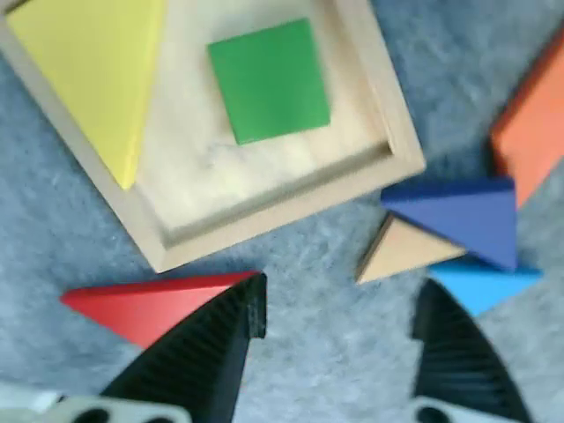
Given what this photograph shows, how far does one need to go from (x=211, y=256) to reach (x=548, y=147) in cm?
13.9

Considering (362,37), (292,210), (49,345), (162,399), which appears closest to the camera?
(162,399)

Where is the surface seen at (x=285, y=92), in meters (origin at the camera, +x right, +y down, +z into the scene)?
(-0.002, -0.041, 0.136)

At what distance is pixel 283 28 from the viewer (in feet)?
0.418

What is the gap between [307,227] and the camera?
0.557ft

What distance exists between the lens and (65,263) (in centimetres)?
18.2

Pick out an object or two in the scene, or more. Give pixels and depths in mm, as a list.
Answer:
- blue triangle [463,216]: 150 mm

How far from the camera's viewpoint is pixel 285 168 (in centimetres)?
15.7

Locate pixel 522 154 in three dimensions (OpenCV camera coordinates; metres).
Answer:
(0.083, -0.021, 0.144)

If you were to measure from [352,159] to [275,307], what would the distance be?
8.0cm

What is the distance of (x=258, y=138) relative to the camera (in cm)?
14.3

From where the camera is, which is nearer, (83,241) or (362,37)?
(362,37)

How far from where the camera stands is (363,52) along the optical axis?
0.134 metres

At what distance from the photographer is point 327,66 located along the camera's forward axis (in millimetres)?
141

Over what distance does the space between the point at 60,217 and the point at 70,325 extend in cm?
6.0

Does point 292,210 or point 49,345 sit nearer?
point 292,210

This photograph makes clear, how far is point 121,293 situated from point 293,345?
0.085 m

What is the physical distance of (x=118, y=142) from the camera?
0.150 metres
